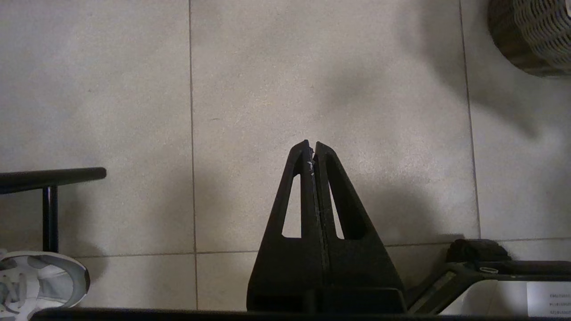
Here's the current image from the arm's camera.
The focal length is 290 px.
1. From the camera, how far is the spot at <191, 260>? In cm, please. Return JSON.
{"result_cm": 60.2}
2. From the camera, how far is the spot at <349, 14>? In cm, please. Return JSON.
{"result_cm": 61.5}
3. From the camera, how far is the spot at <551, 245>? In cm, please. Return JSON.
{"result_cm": 58.4}
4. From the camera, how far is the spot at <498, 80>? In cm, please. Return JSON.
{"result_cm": 60.3}
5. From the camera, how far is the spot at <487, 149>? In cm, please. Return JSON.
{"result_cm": 59.8}
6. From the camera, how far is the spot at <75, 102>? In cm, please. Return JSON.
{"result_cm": 61.9}
